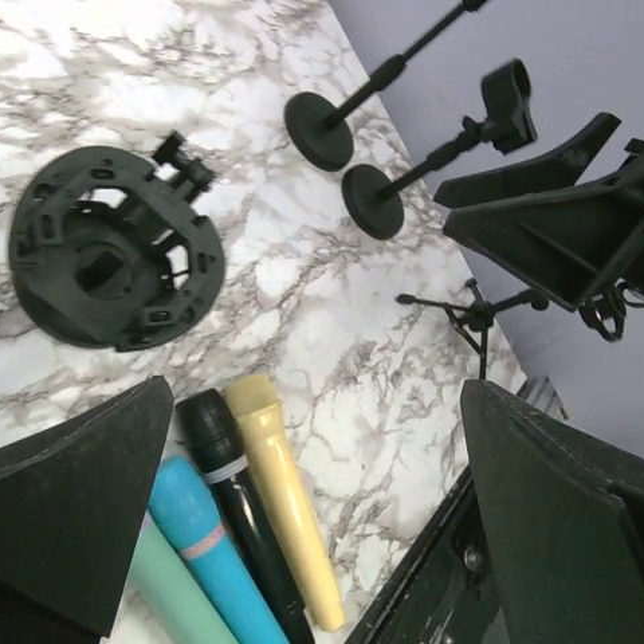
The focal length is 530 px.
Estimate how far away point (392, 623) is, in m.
0.527
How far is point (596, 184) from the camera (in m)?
0.258
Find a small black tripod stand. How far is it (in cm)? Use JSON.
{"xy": [474, 318], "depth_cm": 72.4}
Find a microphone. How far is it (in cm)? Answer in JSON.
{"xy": [184, 510], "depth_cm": 37.9}
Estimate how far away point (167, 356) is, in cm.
45.4
